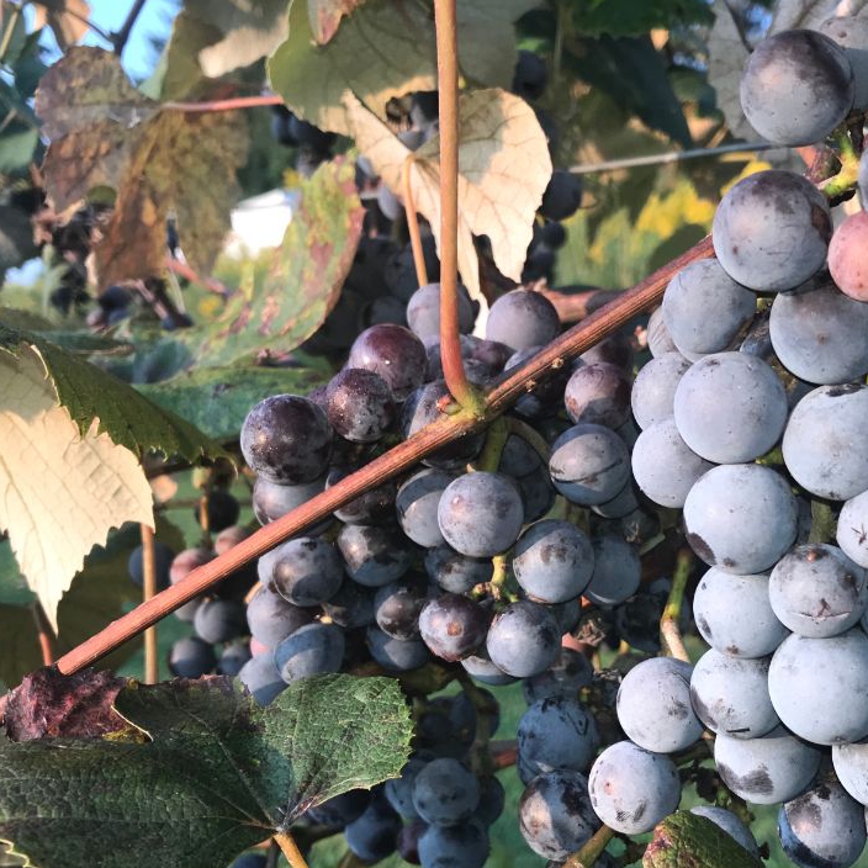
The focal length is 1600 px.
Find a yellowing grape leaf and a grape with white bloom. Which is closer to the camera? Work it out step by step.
Yellowing grape leaf: pixel (136, 165), depth: about 42.6 cm
Grape with white bloom: pixel (843, 440), depth: about 22.7 cm
Comparison: 22.7 < 42.6
Answer: grape with white bloom
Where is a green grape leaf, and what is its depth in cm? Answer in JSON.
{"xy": [185, 784], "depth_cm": 25.7}
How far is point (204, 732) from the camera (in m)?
0.266
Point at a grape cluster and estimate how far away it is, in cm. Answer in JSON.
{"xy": [839, 456], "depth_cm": 22.8}
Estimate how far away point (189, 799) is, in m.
0.256
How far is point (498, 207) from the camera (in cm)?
34.0
